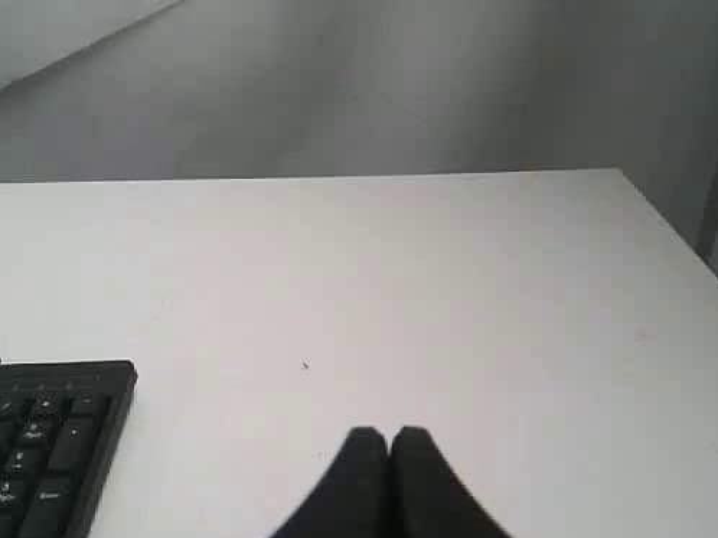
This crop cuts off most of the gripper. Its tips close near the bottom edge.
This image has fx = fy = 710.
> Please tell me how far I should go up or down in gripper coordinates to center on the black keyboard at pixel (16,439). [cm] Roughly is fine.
10 cm down.
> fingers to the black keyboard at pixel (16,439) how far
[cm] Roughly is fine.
~29 cm.
